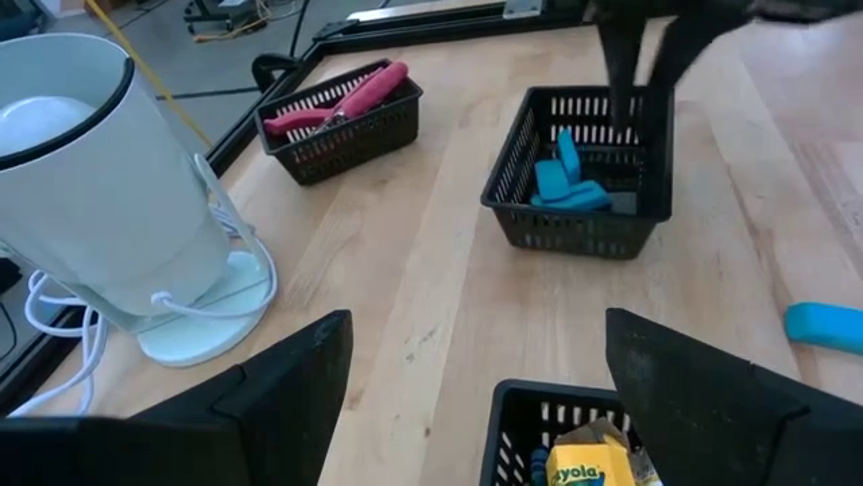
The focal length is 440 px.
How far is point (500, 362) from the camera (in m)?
0.269
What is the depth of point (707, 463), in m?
0.071
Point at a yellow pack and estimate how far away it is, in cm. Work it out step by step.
Location: (585, 465)
Opposite edges: (548, 463), (627, 463)
Span in the image = 627 − 548 = 79 px
Physical span ≈ 3.1 cm
Distance = focal length × physical span ÷ span in the image = 440 × 3.1 ÷ 79 = 17.3 cm
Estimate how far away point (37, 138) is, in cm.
20.9
